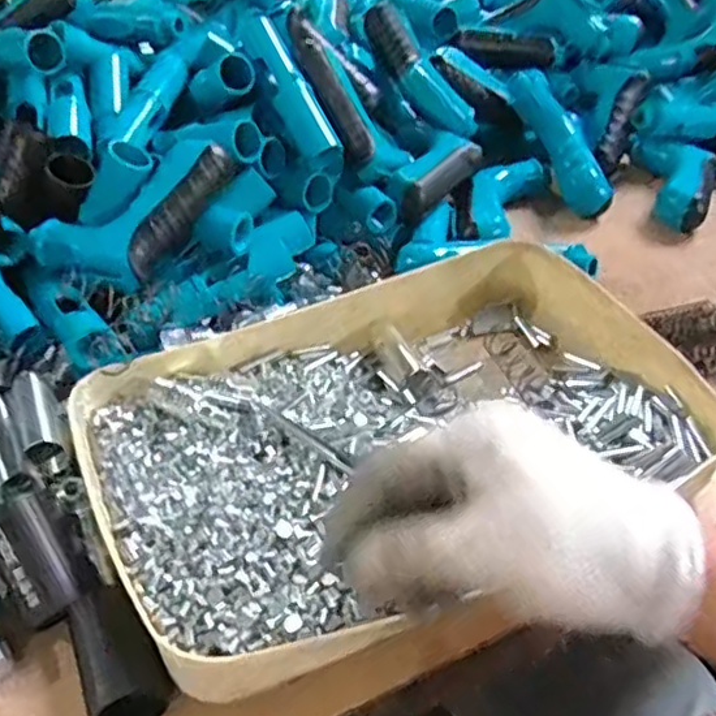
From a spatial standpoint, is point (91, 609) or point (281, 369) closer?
point (91, 609)

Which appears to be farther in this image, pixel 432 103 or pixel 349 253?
pixel 432 103

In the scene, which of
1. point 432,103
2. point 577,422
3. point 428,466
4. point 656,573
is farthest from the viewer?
point 432,103

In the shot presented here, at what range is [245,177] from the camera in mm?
567

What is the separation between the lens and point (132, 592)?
0.35m

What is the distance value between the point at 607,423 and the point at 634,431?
0.056ft

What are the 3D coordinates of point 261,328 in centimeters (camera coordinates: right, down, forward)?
(-6.2, -1.9, 50.5)

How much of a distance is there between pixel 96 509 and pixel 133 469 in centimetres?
5.0

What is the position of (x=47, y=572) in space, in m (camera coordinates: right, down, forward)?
(-0.150, 0.104, 0.381)

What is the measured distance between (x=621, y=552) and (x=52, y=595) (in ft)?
0.88

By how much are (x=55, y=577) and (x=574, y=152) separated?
540mm

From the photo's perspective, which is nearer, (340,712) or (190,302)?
(340,712)

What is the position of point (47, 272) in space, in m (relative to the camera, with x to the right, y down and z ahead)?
(-0.204, -0.056, 0.521)

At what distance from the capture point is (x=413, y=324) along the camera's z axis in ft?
1.83

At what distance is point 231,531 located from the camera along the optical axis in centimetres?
38.7

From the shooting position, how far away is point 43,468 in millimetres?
419

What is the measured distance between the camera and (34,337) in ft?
1.66

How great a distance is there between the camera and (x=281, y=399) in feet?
1.62

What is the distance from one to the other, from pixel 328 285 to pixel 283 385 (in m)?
0.12

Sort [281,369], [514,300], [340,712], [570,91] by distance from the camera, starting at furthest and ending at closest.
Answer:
[570,91]
[514,300]
[281,369]
[340,712]

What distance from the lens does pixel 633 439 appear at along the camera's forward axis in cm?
44.1

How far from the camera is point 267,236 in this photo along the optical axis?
548 millimetres

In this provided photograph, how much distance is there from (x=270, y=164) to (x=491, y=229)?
7.17 inches
